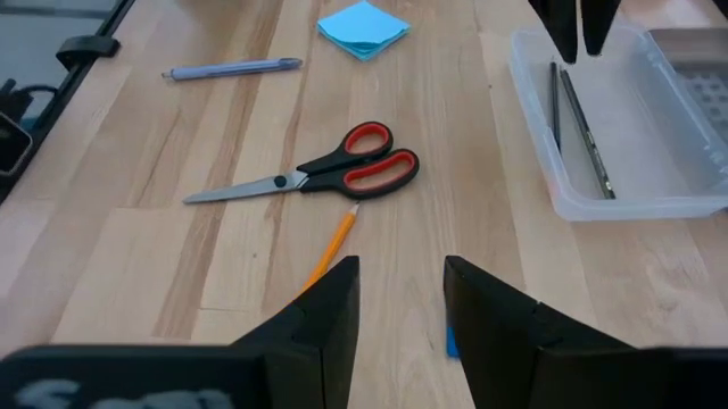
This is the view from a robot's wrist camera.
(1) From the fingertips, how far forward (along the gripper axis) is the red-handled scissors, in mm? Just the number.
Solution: 205
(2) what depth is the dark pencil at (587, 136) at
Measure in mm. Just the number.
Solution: 332
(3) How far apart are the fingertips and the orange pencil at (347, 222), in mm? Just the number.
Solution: 183
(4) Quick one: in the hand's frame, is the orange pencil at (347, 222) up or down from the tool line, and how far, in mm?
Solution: down by 58
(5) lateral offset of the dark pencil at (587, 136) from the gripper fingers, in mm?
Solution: right by 190
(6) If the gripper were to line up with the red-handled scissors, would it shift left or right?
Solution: left
